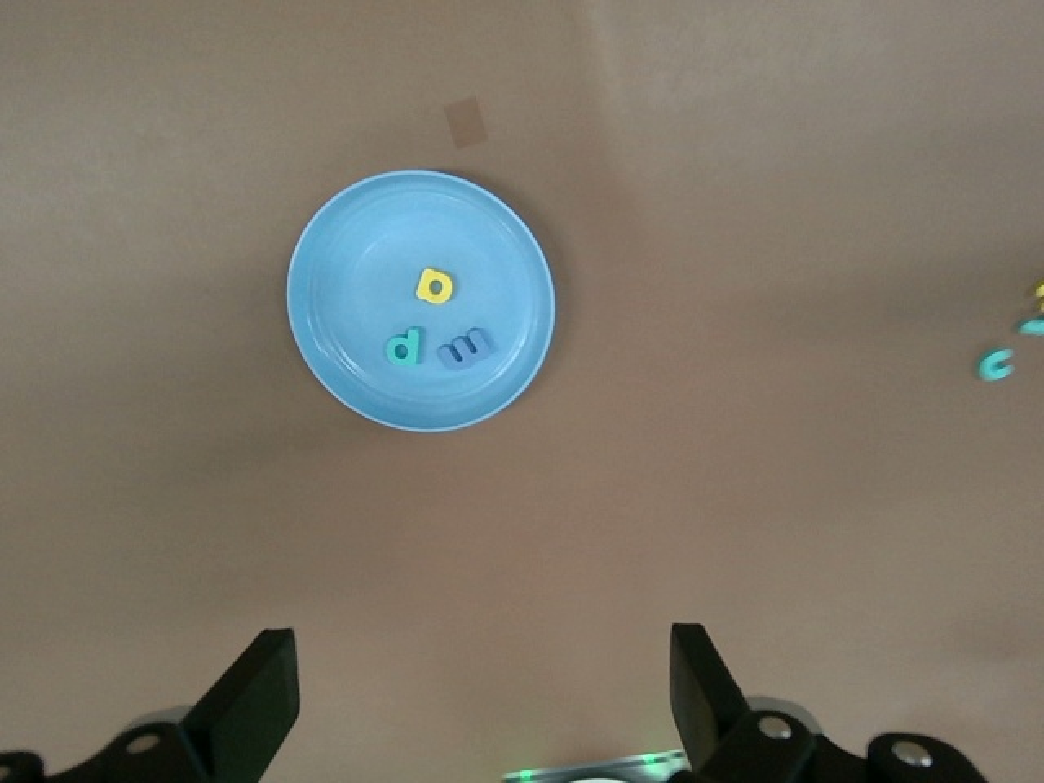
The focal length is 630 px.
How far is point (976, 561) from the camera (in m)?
0.59
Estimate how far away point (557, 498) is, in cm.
55.8
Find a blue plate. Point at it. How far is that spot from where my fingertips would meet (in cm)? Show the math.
Where the fingertips would meet: pixel (487, 637), depth ≈ 16.4 cm
Blue plate: pixel (421, 292), depth ≈ 47.9 cm
Ahead = object depth − fingertip depth = 47.9 − 16.4 = 31.5 cm
Right of the fingertips ≈ -7.0 cm
Down from the fingertips ≈ -14.2 cm
Straight-line distance = √(ahead² + right² + down²) = √(31.5² + (-7.0)² + (-14.2)²) = 35.3 cm
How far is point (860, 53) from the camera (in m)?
0.43
